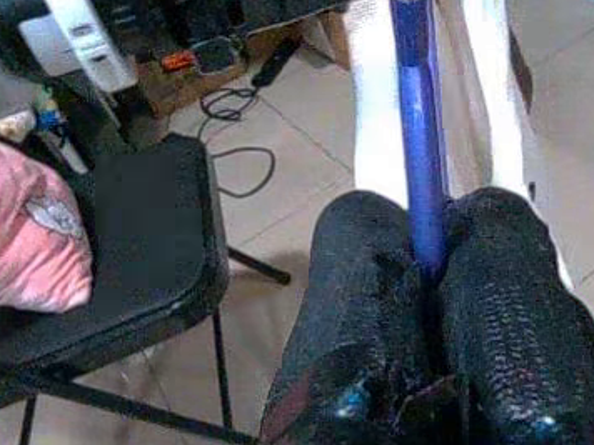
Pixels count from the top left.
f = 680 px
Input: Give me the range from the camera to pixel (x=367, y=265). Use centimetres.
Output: 7.8 cm.
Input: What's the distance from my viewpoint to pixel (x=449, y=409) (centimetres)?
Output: 6.3 cm.
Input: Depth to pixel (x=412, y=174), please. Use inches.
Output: 3.4 in.
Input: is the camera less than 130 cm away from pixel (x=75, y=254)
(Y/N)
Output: Y.
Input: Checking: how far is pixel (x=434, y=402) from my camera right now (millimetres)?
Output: 63 mm.
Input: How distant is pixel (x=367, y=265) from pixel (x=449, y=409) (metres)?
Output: 0.020 m.
